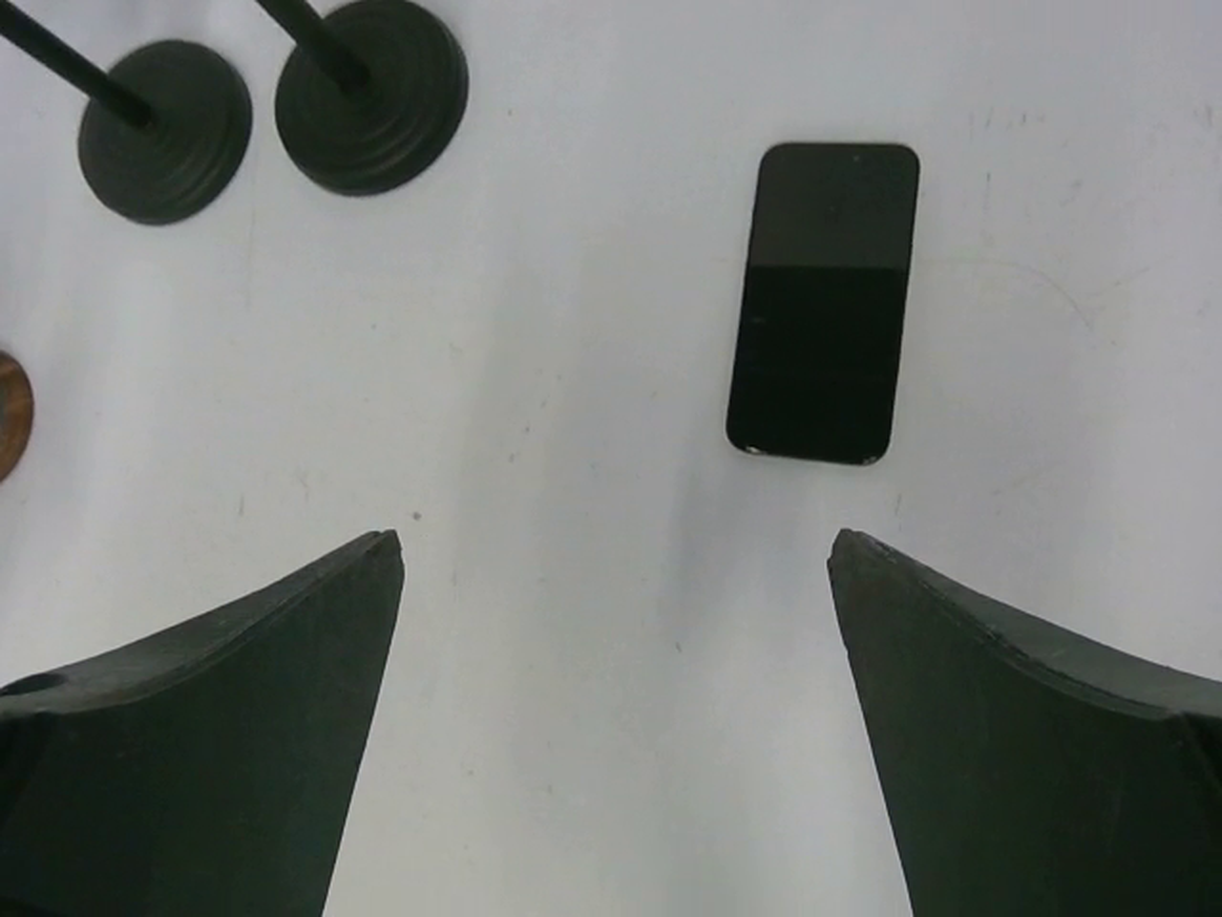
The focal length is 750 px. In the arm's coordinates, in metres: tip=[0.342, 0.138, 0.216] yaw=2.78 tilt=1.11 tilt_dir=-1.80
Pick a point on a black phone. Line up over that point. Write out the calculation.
Black phone: pixel (825, 300)
Going straight down, the gripper lands at: (727, 587)
Error right in the picture: about 0.050 m
Error up in the picture: about 0.126 m
Picture right, in the arm's axes = (cos(yaw), sin(yaw)) = (cos(2.78), sin(2.78)) = (-0.935, 0.354)
Picture up, in the arm's axes = (-sin(yaw), cos(yaw)) = (-0.354, -0.935)
Move = error right * picture right + error up * picture up = 0.050 * (-0.935, 0.354) + 0.126 * (-0.354, -0.935) = (-0.091, -0.100) m
Target = tip + move = (0.342, 0.138) + (-0.091, -0.100) = (0.251, 0.038) m
Length of the move = sqrt((-0.091)^2 + (-0.100)^2) = 0.135 m
Lined up already (within 0.02 m)? 0.135 >= 0.02, so no
